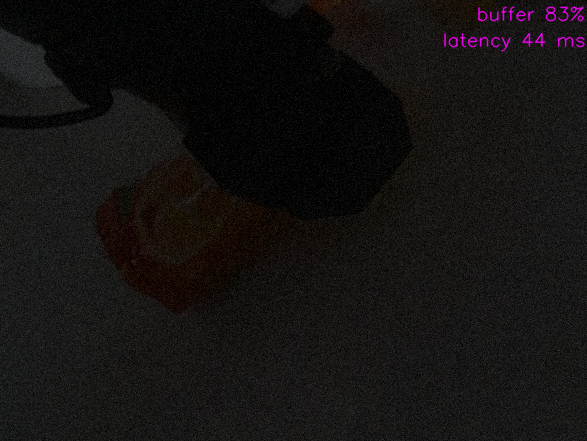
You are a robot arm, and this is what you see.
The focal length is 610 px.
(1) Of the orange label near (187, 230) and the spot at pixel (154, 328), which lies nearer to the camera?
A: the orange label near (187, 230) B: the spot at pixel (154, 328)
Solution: A
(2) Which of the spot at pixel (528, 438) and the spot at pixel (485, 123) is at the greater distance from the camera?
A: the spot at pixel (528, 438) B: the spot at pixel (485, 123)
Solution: B
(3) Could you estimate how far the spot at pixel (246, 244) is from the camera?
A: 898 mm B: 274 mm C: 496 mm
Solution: B
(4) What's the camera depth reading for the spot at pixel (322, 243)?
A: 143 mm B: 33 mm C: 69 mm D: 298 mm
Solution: D
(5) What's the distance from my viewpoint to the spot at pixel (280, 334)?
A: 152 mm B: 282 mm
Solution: B
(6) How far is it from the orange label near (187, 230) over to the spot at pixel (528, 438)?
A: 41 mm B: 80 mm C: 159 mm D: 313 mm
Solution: C
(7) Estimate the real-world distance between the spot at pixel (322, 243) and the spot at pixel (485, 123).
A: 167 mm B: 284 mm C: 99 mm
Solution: C
